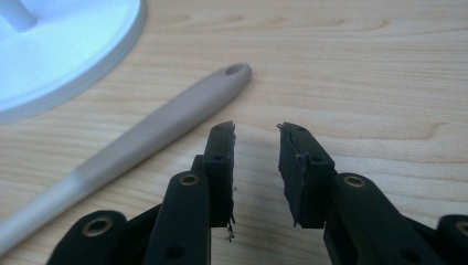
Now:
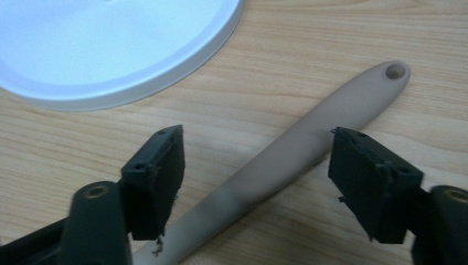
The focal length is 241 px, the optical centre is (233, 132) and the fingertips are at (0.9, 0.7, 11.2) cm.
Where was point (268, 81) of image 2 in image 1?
[148, 90]
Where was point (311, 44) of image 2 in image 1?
[190, 58]
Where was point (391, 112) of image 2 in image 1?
[240, 105]
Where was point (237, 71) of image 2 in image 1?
[125, 84]
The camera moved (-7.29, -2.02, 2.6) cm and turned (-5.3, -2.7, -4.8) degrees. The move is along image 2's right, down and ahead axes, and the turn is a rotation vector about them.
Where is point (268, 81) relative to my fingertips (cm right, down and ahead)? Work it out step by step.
Match in image 1: (148, 90)
Lens distortion: small
With the camera's turn undone = (148, 90) rotated by (5.3, 2.7, 4.8) degrees = (164, 61)
Disparity in x = 164 - 268 = -104 px
Pixels from centre = 164 - 233 = -69 px
Depth = (focal length × move right - pixels from centre × move ahead) / disparity = (241 × (-7.29) - (-69) × 2.6) / (-104) = (-1756.89 - (-179.4)) / (-104) = -1577.49 / (-104) = 15.2 cm
Right of the camera = (x - centre x) × depth / focal length = (268 - 233) × 15.2 / 241 = 2.2 cm
Down from the camera = (y - centre y) × depth / focal length = (81 - 132) × 15.2 / 241 = -3.2 cm
Offset = (right, down, depth) - fingertips = (2.2, -3.2, 15.2) - (0.9, 0.7, 11.2) = (1.3, -3.9, 4.0) cm
Would closing now pinch that exact spot? no
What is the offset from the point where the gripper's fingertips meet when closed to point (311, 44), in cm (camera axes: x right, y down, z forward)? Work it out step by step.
Match in image 1: (190, 58)
Lens distortion: small
With the camera's turn undone = (190, 58) rotated by (5.3, 2.7, 4.8) degrees = (208, 30)
Disparity in x = 208 - 311 = -103 px
Pixels from centre = 208 - 233 = -25 px
Depth = (focal length × move right - pixels from centre × move ahead) / disparity = (241 × (-7.29) - (-25) × 2.6) / (-103) = (-1756.89 - (-65)) / (-103) = -1691.89 / (-103) = 16.4 cm
Right of the camera = (x - centre x) × depth / focal length = (311 - 233) × 16.4 / 241 = 5.3 cm
Down from the camera = (y - centre y) × depth / focal length = (44 - 132) × 16.4 / 241 = -6.0 cm
Offset = (right, down, depth) - fingertips = (5.3, -6.0, 16.4) - (0.9, 0.7, 11.2) = (4.4, -6.7, 5.2) cm
Would closing now pinch that exact spot? no
